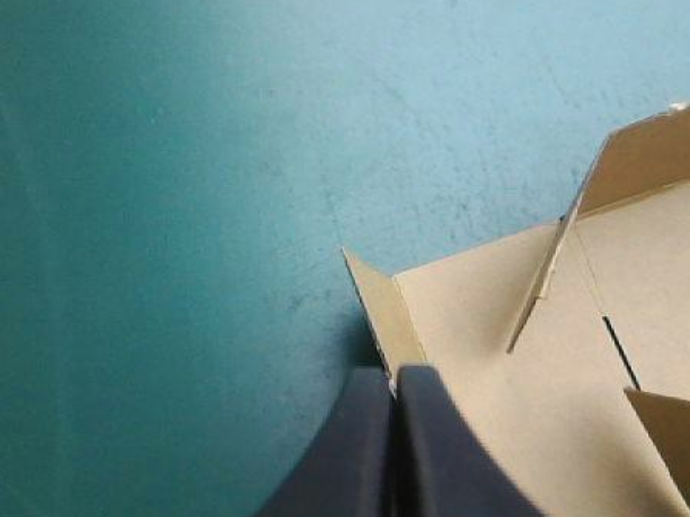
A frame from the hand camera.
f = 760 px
Point (240, 179) appears at a camera distance of 44 cm.
The camera's distance to point (295, 306) comes out to 42 cm.
In camera coordinates, point (490, 227) has a depth of 44 cm.
The camera sees point (323, 309) at a depth of 42 cm.
The range from the camera to point (536, 374) is 41 cm.
Point (280, 167) lies at roughly 44 cm from the camera.
From the lens, point (608, 164) is about 36 cm away.
